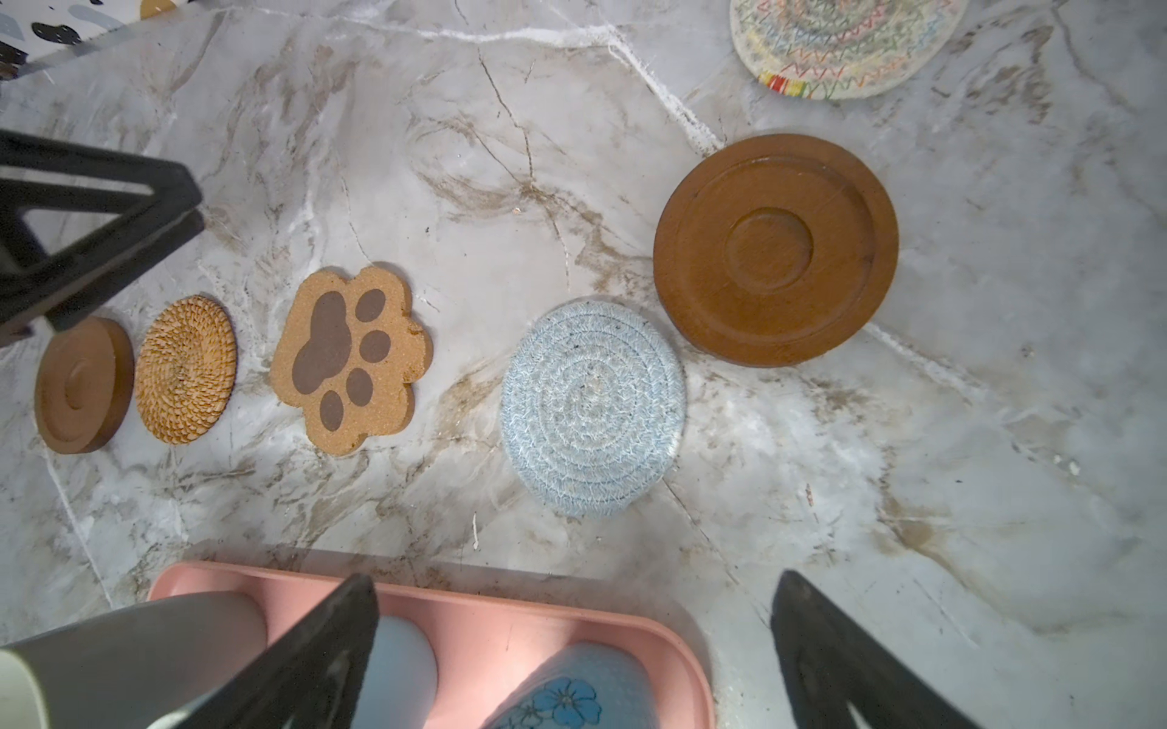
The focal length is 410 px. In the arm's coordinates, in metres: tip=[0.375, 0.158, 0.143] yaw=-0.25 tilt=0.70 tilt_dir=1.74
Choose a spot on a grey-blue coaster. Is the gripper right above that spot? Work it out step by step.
Grey-blue coaster: at (593, 386)
Spot straight below the gripper: (647, 505)
Gap right in the image ≈ -0.025 m
Gap up in the image ≈ 0.059 m
Image right, in the arm's axes = (cos(yaw), sin(yaw)) = (cos(-0.25), sin(-0.25)) = (0.969, -0.247)
Image up, in the arm's axes = (-sin(yaw), cos(yaw)) = (0.247, 0.969)
Move = gap right * image right + gap up * image up = -0.025 * (0.969, -0.247) + 0.059 * (0.247, 0.969) = (-0.010, 0.063) m
Target = tip + move = (0.375, 0.158) + (-0.010, 0.063) = (0.365, 0.221) m
Length of the move = sqrt((-0.010)^2 + 0.063^2) = 0.064 m
Lined up (within 0.02 m)? 0.064 >= 0.02, so no
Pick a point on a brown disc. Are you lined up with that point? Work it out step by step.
Brown disc: at (775, 251)
Spot straight below the gripper: (647, 505)
Gap right in the image ≈ 0.068 m
Gap up in the image ≈ 0.117 m
Image right, in the arm's axes = (cos(yaw), sin(yaw)) = (cos(-0.25), sin(-0.25)) = (0.969, -0.247)
Image up, in the arm's axes = (-sin(yaw), cos(yaw)) = (0.247, 0.969)
Move = gap right * image right + gap up * image up = 0.068 * (0.969, -0.247) + 0.117 * (0.247, 0.969) = (0.095, 0.097) m
Target = tip + move = (0.375, 0.158) + (0.095, 0.097) = (0.470, 0.255) m
Length of the move = sqrt(0.095^2 + 0.097^2) = 0.136 m
Lined up (within 0.02 m)? 0.136 >= 0.02, so no
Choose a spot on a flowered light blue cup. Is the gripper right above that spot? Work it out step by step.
Flowered light blue cup: at (589, 689)
Spot straight below the gripper: (647, 505)
Gap right in the image ≈ -0.014 m
Gap up in the image ≈ -0.052 m
Image right, in the arm's axes = (cos(yaw), sin(yaw)) = (cos(-0.25), sin(-0.25)) = (0.969, -0.247)
Image up, in the arm's axes = (-sin(yaw), cos(yaw)) = (0.247, 0.969)
Move = gap right * image right + gap up * image up = -0.014 * (0.969, -0.247) + (-0.052) * (0.247, 0.969) = (-0.026, -0.047) m
Target = tip + move = (0.375, 0.158) + (-0.026, -0.047) = (0.349, 0.111) m
Length of the move = sqrt((-0.026)^2 + (-0.047)^2) = 0.054 m
Lined up (within 0.02 m)? 0.054 >= 0.02, so no
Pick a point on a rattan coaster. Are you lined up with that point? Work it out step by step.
Rattan coaster: at (184, 383)
Spot straight below the gripper: (647, 505)
Gap right in the image ≈ -0.346 m
Gap up in the image ≈ 0.072 m
Image right, in the arm's axes = (cos(yaw), sin(yaw)) = (cos(-0.25), sin(-0.25)) = (0.969, -0.247)
Image up, in the arm's axes = (-sin(yaw), cos(yaw)) = (0.247, 0.969)
Move = gap right * image right + gap up * image up = -0.346 * (0.969, -0.247) + 0.072 * (0.247, 0.969) = (-0.317, 0.155) m
Target = tip + move = (0.375, 0.158) + (-0.317, 0.155) = (0.058, 0.313) m
Length of the move = sqrt((-0.317)^2 + 0.155^2) = 0.353 m
Lined up (within 0.02 m)? 0.353 >= 0.02, so no
